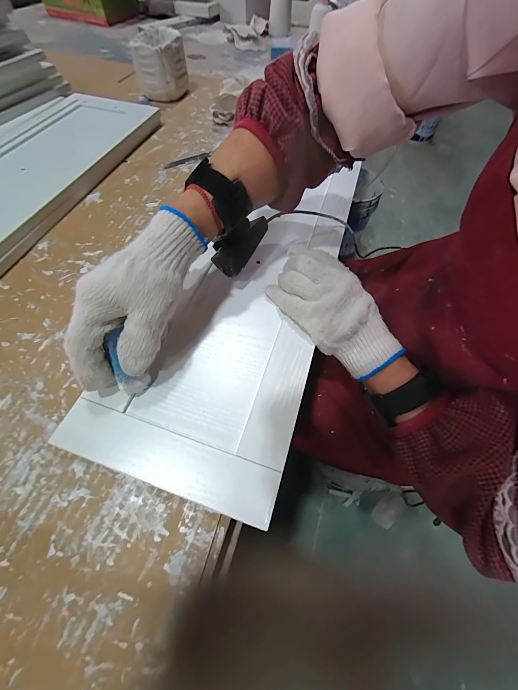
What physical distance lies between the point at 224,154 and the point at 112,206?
0.774 feet

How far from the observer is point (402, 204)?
1590 millimetres

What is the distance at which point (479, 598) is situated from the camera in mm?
781

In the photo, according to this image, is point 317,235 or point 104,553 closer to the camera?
point 104,553

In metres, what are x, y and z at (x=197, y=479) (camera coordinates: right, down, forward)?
(-0.046, 0.101, 0.205)

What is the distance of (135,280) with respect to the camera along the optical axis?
191mm

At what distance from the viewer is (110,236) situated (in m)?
0.35

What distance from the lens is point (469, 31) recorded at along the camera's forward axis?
156 mm

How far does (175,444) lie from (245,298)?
16.2 centimetres

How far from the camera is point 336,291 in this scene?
0.845 feet

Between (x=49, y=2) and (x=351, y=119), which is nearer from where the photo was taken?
(x=351, y=119)

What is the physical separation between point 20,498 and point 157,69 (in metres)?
0.72

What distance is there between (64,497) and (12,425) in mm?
80

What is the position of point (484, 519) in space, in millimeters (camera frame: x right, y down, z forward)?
(172, 132, 208)

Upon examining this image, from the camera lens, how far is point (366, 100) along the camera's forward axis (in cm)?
19.8

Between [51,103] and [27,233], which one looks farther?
[51,103]

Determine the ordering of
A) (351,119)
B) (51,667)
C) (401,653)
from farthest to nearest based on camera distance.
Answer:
(401,653), (351,119), (51,667)

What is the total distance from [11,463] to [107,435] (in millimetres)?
76

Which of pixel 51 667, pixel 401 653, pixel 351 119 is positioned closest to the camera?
pixel 51 667

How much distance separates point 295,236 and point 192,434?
0.28 metres

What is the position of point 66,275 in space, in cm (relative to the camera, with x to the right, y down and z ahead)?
(-22.5, -8.2, 31.2)

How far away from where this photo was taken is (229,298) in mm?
294

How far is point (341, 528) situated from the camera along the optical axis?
2.845 feet
